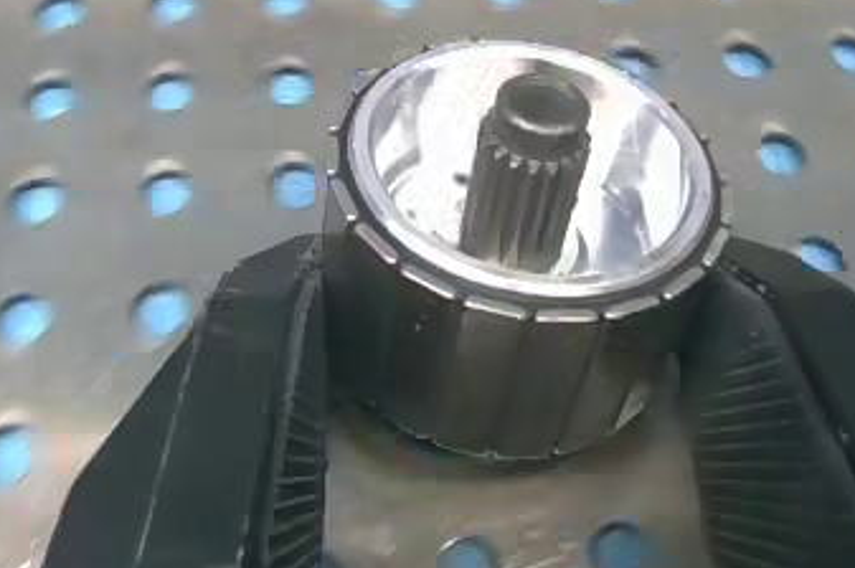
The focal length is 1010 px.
I'm about to grab the roller at [521, 229]. How wide is it (mm)? No need to be exact. -> 34 mm.
How far does the camera sit from the roller at [521, 229] (mm)? No need to be exact. -> 85 mm.
